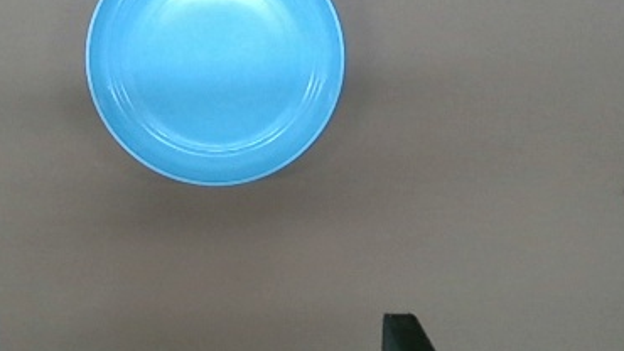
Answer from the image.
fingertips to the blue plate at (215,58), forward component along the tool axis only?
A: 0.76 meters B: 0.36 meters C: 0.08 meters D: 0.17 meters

B

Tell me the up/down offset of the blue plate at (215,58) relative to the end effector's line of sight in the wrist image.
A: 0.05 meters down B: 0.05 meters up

B

